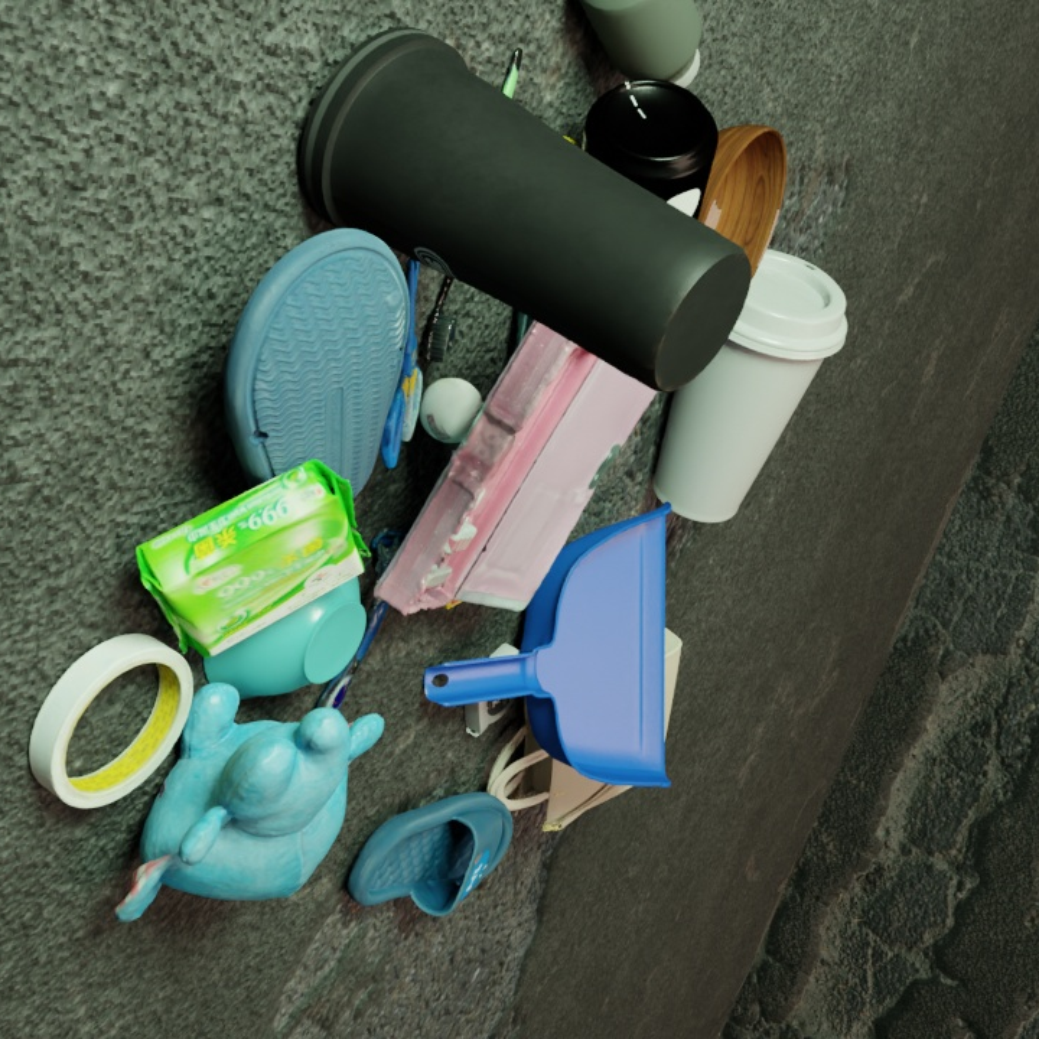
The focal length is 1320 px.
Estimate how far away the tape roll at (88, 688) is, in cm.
69.2
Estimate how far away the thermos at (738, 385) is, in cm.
113.1
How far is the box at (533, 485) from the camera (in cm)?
86.1
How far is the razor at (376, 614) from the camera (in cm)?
87.0
